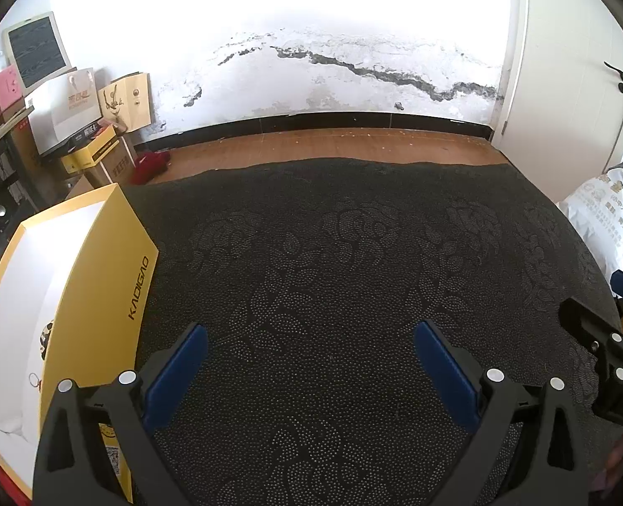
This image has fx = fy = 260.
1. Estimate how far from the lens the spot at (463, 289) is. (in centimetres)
23.1 centimetres.
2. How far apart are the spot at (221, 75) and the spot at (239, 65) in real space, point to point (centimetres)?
11.3 centimetres.
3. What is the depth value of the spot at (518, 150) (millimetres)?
1126 millimetres.
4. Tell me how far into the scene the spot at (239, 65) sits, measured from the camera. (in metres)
1.063 metres.
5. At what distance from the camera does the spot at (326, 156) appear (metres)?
1.206 metres.
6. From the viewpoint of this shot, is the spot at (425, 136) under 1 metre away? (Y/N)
N.
